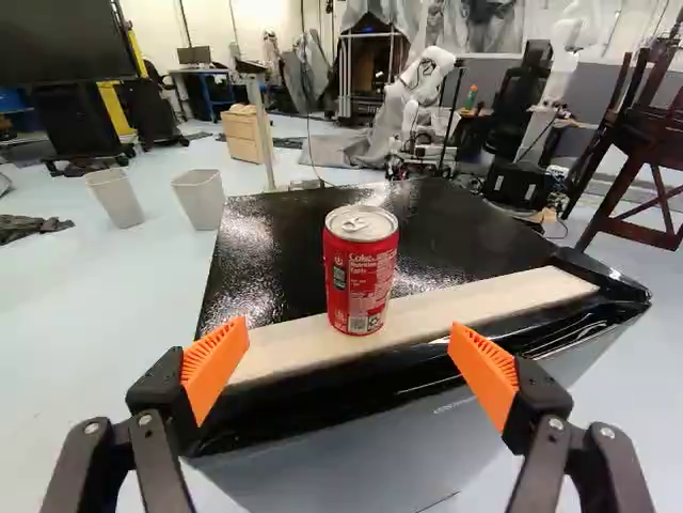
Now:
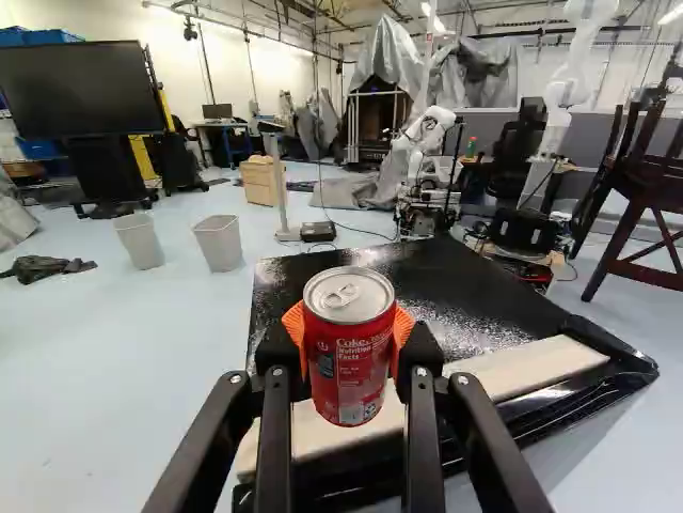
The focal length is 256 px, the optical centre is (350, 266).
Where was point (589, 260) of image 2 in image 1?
[580, 221]
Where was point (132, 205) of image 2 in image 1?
[107, 161]
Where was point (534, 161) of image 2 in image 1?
[535, 111]
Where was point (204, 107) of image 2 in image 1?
[179, 51]
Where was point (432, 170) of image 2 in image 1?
[428, 123]
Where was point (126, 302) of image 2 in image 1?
[107, 261]
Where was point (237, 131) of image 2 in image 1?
[217, 79]
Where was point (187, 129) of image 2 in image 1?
[162, 77]
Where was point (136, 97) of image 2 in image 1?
[102, 39]
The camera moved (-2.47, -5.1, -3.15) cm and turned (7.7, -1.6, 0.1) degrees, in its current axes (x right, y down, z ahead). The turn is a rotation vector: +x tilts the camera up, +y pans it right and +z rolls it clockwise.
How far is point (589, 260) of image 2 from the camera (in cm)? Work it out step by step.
Same point in image 1: (580, 221)
Lens distortion: small
With the camera's turn undone = (580, 221) rotated by (-7.7, 1.6, -0.1) degrees = (590, 255)
Parallax in y = 255 - 260 = -5 px, too small to triangulate
Depth ≈ 223.1 cm
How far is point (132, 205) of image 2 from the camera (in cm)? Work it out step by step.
Same point in image 1: (107, 161)
Lens distortion: small
With the camera's turn undone = (107, 161) rotated by (-7.7, 1.6, -0.1) degrees = (130, 202)
Parallax in y = 202 - 205 = -3 px, too small to triangulate
Depth ≈ 349.1 cm
